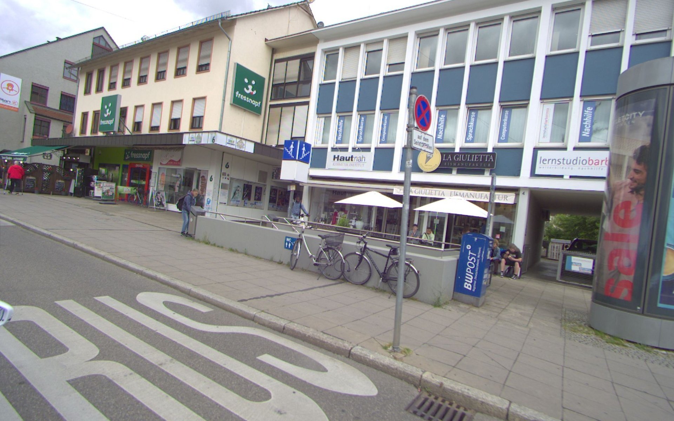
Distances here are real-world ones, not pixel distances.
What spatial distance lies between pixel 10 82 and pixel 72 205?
26.1m

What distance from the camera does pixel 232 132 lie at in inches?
702

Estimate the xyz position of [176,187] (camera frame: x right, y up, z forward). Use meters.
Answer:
(-9.73, 1.87, 20.74)

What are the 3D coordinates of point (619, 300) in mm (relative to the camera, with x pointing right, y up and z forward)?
(4995, -1387, 6170)

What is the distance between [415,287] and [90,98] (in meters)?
29.8

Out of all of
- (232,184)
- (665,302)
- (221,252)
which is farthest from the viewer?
(232,184)

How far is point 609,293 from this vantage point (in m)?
6.39

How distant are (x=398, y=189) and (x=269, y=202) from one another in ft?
29.1

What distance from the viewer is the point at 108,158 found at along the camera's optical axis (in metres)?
23.9

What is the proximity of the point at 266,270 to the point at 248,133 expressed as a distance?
502 inches

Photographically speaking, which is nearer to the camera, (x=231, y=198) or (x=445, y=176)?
(x=445, y=176)

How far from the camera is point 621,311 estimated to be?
6153 millimetres

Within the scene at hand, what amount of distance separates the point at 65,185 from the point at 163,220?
45.2ft

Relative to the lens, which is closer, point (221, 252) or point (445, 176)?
point (221, 252)

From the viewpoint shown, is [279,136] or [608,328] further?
[279,136]

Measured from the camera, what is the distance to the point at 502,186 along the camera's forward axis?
42.3 feet

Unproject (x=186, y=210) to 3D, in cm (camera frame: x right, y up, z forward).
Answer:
(-488, 29, 1110)

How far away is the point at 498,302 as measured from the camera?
311 inches

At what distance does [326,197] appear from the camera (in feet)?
63.2

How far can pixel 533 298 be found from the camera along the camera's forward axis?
893 centimetres

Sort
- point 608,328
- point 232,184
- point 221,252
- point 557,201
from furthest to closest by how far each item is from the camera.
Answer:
point 232,184 > point 557,201 > point 221,252 > point 608,328

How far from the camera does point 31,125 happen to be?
3238 cm

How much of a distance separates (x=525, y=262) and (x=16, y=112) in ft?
144
